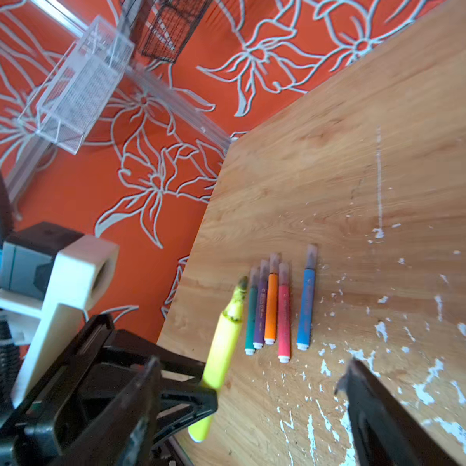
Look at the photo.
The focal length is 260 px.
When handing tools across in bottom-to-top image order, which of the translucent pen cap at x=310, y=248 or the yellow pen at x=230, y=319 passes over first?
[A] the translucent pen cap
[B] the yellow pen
B
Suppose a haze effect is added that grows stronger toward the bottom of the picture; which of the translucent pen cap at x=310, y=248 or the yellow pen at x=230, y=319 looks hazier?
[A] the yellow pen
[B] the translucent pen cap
A
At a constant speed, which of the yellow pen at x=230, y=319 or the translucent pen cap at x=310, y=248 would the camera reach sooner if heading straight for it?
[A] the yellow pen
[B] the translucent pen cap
A
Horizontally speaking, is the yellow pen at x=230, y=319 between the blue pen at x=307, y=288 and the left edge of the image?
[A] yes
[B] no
A
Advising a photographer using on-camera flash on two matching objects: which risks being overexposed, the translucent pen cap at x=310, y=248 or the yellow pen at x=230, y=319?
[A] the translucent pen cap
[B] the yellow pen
B
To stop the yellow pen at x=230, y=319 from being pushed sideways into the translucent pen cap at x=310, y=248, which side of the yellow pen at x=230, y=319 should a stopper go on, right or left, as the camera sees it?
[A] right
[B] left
A
